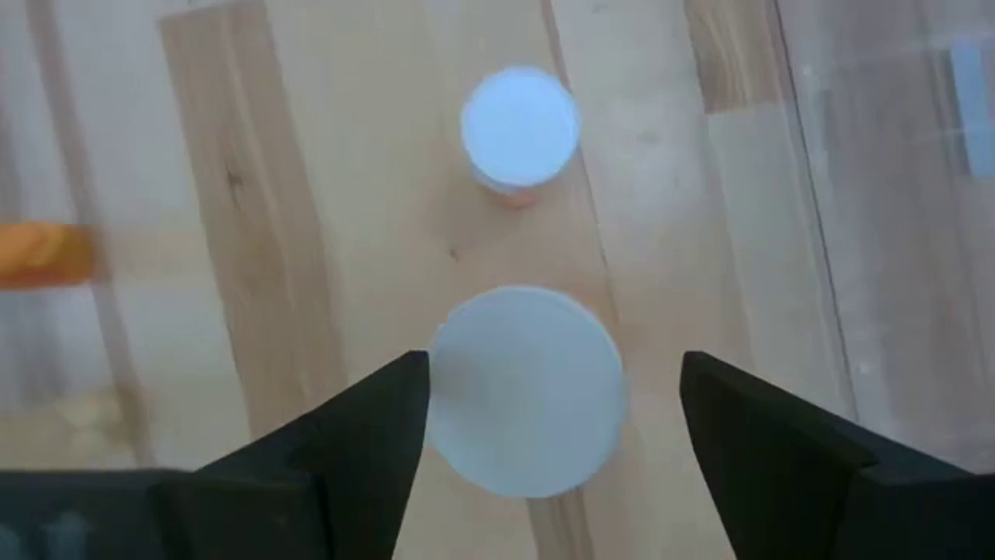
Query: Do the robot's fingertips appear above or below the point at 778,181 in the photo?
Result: below
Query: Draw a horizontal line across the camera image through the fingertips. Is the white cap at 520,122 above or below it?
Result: above
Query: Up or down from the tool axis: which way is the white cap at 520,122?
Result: up
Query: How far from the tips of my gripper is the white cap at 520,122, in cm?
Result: 5.6
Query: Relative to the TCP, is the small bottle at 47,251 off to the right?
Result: nope
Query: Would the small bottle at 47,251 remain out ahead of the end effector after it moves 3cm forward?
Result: yep
